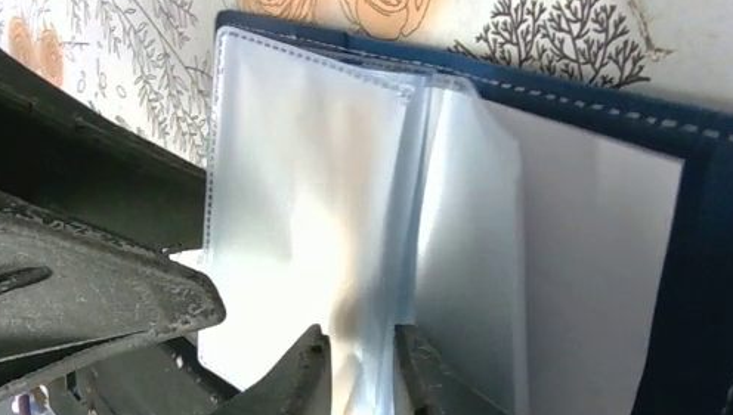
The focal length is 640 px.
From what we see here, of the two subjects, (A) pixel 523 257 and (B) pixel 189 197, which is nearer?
(A) pixel 523 257

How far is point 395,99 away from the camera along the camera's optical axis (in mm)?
131

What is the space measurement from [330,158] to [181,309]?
0.05m

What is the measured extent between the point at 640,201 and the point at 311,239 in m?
0.08

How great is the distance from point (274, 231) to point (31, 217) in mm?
57

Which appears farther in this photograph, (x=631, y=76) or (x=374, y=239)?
(x=374, y=239)

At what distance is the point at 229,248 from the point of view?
0.17 metres

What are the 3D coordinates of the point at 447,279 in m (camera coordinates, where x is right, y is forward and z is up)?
(0.016, 0.131, -0.015)

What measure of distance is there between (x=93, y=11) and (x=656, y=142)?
224 mm

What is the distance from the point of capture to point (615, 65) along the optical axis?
10.9 centimetres

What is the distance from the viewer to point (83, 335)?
0.450 feet

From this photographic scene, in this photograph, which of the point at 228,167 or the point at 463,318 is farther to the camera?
the point at 228,167

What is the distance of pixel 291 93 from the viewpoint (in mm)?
153

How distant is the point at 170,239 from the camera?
16.7 cm

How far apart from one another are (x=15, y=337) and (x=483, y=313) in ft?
0.33

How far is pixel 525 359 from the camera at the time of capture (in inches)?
4.80

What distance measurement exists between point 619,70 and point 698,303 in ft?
0.13

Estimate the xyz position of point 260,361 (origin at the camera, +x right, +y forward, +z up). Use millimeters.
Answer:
(-29, 173, -42)

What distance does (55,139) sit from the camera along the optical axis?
0.500ft

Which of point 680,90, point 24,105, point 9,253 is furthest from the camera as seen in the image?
point 24,105

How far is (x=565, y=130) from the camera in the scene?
0.369ft

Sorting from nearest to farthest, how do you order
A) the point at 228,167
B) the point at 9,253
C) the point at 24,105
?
1. the point at 9,253
2. the point at 24,105
3. the point at 228,167

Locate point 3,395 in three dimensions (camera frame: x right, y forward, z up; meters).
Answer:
(-0.080, 0.137, -0.041)
